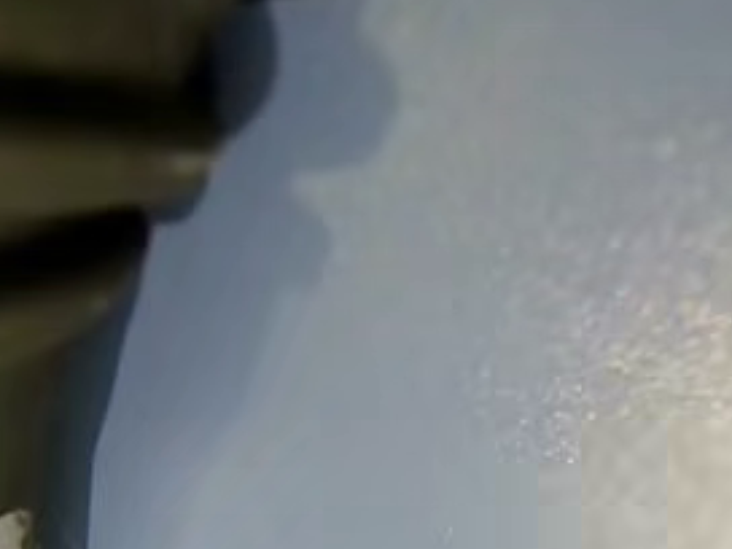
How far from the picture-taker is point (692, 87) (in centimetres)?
9.6

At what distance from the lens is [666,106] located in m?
0.096

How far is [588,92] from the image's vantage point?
99 mm

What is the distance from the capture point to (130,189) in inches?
3.43

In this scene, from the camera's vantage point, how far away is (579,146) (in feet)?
0.323

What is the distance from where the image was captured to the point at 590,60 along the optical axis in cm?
9.9

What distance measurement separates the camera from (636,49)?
9.8 cm
